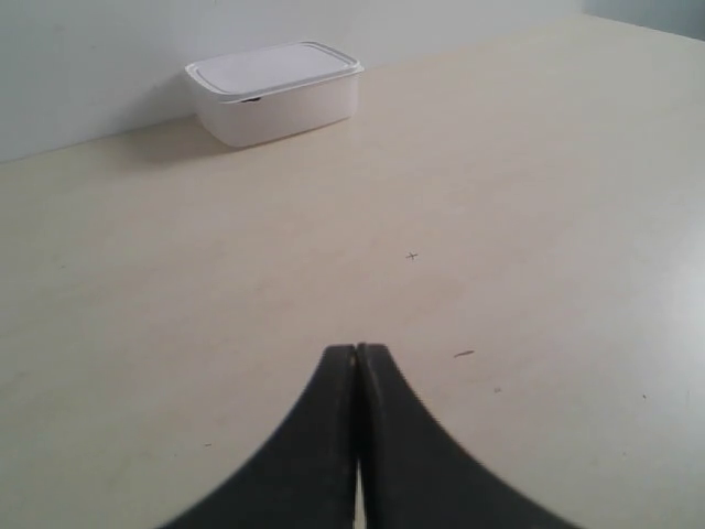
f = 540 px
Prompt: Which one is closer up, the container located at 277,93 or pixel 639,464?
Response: pixel 639,464

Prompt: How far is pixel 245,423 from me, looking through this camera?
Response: 0.313 m

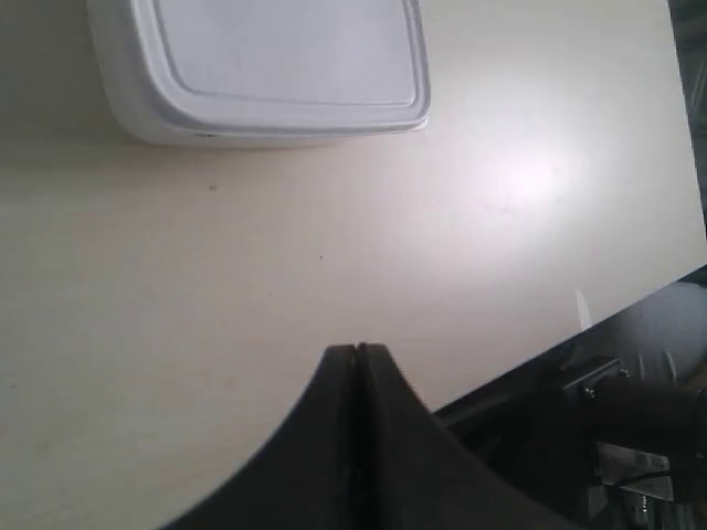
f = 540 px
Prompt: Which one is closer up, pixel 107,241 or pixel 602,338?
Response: pixel 107,241

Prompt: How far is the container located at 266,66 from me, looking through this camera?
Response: 0.267 m

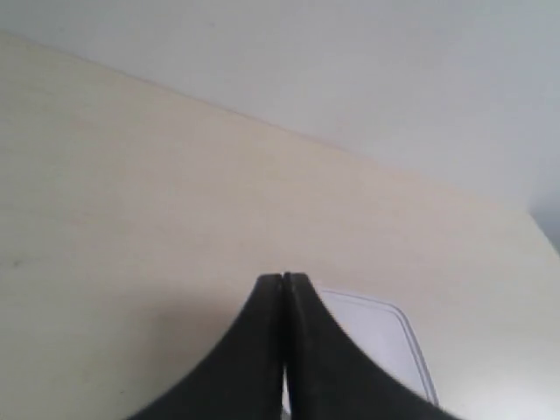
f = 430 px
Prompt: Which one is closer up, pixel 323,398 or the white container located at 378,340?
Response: pixel 323,398

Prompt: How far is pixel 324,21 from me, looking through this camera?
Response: 0.596 m

